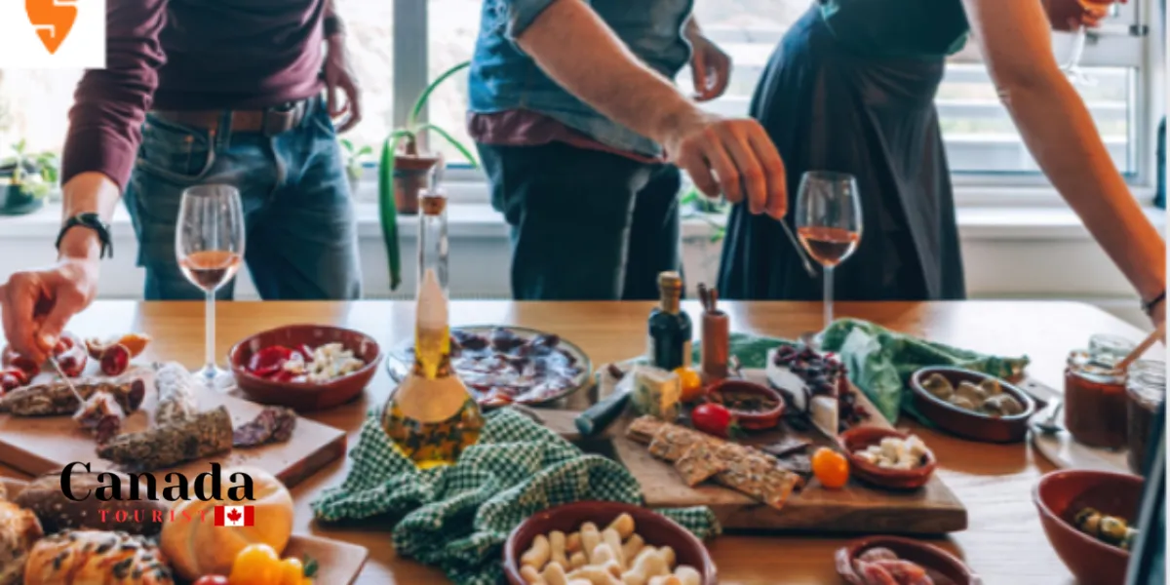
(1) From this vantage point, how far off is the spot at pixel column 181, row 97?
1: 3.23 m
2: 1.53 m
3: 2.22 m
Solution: 3
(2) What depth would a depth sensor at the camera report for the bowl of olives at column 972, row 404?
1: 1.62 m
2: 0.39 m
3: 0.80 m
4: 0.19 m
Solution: 1
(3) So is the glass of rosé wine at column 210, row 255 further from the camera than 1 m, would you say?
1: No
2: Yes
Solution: 2
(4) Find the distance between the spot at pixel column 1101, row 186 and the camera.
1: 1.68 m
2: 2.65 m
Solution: 1
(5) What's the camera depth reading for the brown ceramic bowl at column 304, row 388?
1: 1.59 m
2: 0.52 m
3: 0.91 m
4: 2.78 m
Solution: 1
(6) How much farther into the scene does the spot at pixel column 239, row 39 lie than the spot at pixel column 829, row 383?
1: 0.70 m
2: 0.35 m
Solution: 1
